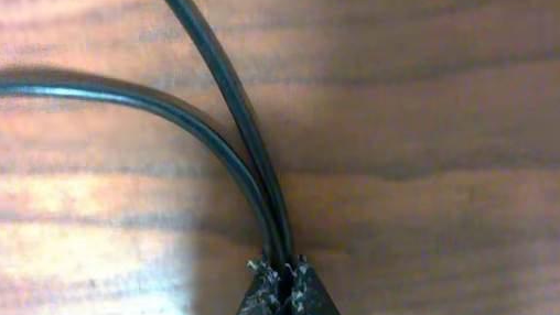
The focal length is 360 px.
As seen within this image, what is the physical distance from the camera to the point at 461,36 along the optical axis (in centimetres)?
9.7

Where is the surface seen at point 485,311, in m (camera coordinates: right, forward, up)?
(0.055, 0.094, -0.041)

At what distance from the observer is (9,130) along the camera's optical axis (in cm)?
10.1

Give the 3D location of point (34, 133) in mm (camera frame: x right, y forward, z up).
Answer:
(-70, 101, 7)

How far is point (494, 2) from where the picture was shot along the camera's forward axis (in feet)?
0.32

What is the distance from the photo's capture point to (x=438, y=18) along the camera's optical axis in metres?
0.10

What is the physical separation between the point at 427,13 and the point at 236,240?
80 mm

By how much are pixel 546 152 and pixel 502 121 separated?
0.56 inches

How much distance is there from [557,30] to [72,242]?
0.14 meters

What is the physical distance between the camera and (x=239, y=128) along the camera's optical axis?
9.7 cm

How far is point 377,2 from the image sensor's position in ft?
0.32

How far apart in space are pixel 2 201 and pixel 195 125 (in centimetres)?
6.0

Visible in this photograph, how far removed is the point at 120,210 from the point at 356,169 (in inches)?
2.61

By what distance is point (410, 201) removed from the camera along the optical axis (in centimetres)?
9.6

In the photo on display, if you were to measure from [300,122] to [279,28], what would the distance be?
0.03m

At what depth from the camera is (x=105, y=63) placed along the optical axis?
100 millimetres

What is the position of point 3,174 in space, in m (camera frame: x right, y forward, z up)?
(-0.079, 0.101, -0.005)

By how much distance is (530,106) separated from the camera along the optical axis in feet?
0.31
